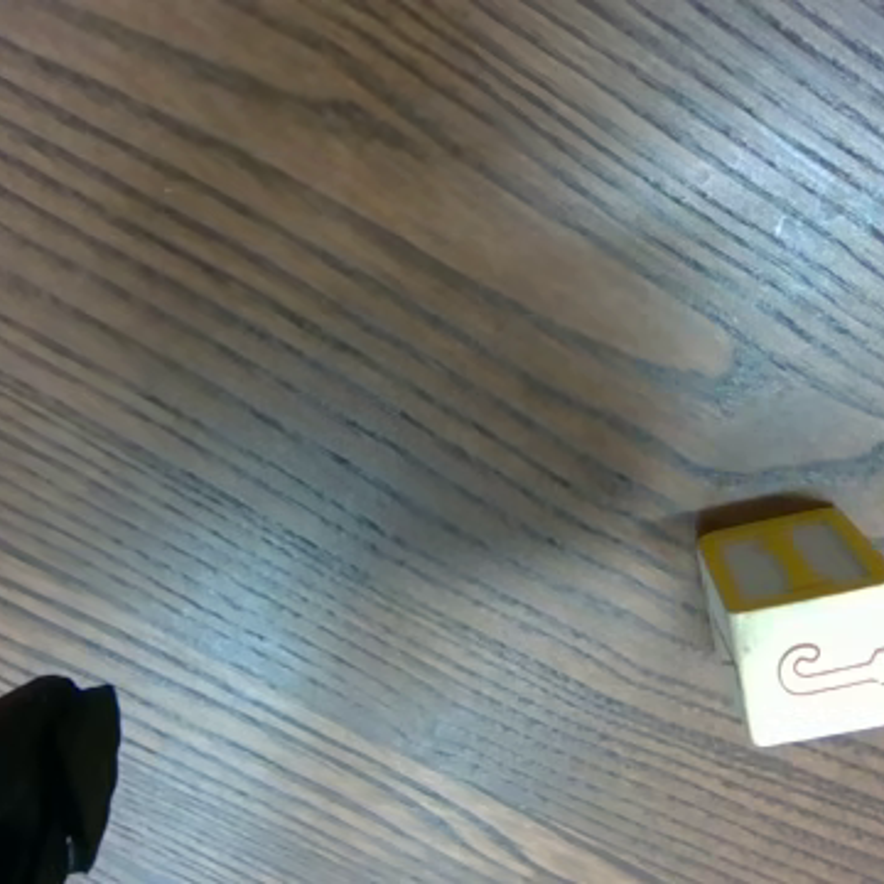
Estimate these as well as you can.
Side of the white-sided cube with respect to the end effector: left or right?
right
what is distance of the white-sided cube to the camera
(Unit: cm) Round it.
14
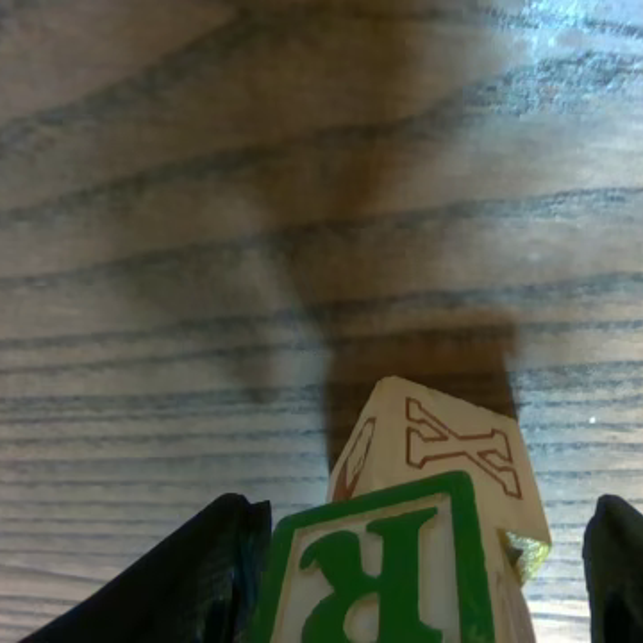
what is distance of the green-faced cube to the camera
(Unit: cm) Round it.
7
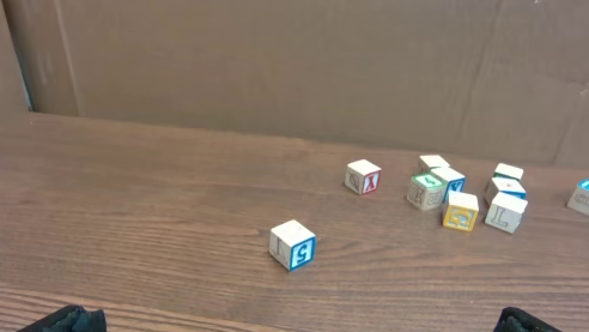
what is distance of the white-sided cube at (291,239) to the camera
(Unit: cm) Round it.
35
